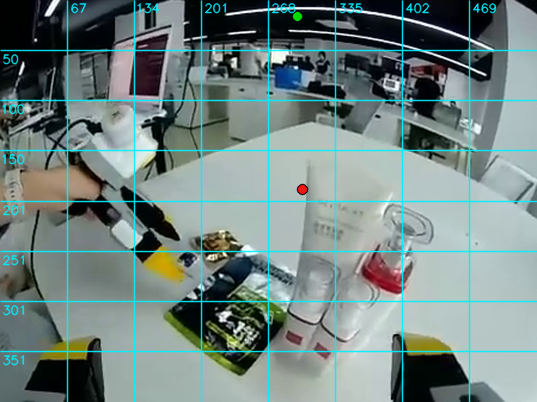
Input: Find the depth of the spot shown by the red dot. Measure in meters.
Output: 0.544
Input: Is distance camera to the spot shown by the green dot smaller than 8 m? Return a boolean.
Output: true
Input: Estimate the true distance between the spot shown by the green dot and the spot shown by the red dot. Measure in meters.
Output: 5.648
